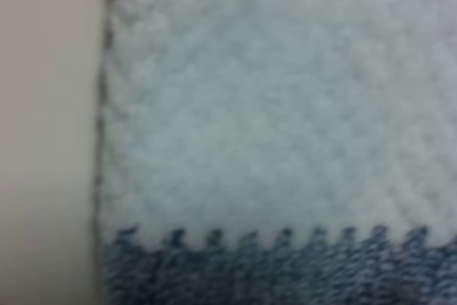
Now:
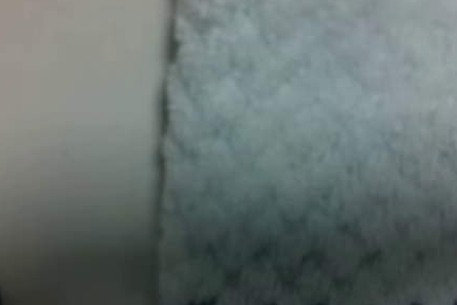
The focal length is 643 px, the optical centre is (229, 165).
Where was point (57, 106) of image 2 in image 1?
[14, 85]
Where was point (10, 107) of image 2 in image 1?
out of view
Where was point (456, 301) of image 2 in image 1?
[320, 230]
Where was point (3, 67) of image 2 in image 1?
out of view
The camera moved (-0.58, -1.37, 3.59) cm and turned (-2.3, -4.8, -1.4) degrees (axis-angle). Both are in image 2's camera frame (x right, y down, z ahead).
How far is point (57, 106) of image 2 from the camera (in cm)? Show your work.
Match in image 1: (14, 85)
Lens distortion: small
With the camera's turn undone = (14, 85) rotated by (2.3, 4.8, 1.4) degrees = (74, 56)
Disparity in y = 56 - 106 = -50 px
Pixels from centre = 56 - 165 = -109 px
Depth = (focal length * move down - pixels from centre * move ahead) / disparity = (643 * (-1.37) - (-109) * 3.59) / (-50) = (-880.91 - (-391.31)) / (-50) = -489.6 / (-50) = 9.8 cm
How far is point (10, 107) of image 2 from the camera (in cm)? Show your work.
Match in image 1: out of view, so can't triangulate
Estimated depth ≈ 10.3 cm
